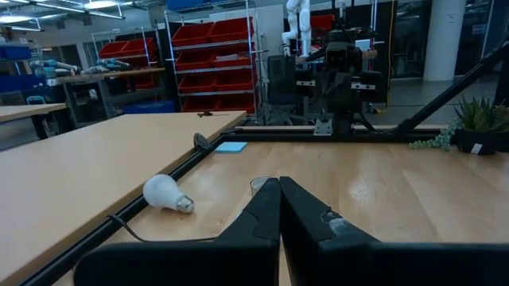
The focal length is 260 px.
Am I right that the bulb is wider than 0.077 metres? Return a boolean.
false
